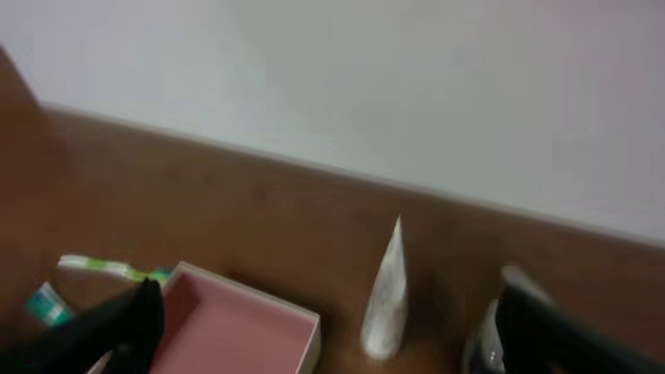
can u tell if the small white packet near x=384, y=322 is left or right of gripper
right
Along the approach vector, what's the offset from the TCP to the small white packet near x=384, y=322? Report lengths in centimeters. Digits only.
19.0
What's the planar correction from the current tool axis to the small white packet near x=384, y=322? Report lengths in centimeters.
5.7 to the right, then 20.6 down
